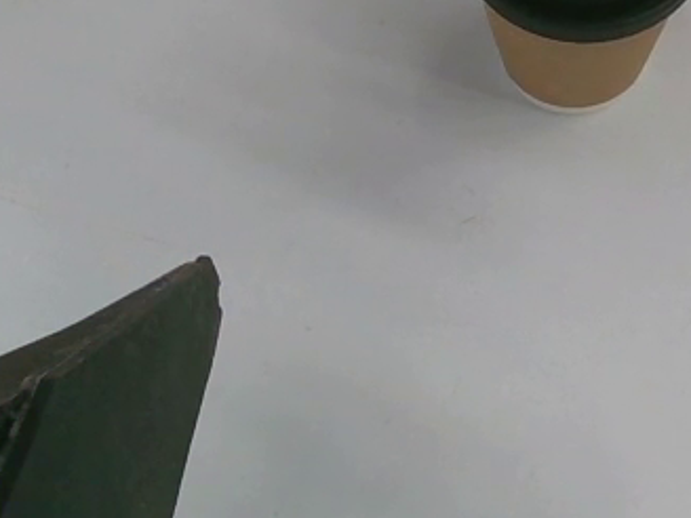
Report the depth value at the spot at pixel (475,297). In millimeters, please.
It's 335 mm away.

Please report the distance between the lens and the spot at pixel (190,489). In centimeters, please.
I'd estimate 33.8 cm.

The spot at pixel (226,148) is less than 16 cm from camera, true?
no

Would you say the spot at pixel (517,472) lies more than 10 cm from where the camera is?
yes

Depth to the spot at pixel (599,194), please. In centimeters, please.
Estimated at 33.6 cm.

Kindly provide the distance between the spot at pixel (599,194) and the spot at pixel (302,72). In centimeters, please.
Just about 14.7 cm.

